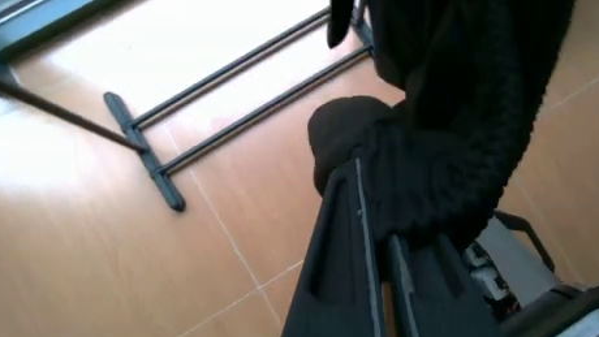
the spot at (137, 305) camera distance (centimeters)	125
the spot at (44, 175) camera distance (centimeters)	132
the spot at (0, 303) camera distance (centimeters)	128
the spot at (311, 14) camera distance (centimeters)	135
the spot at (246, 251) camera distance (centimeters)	125
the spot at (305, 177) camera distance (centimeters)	127
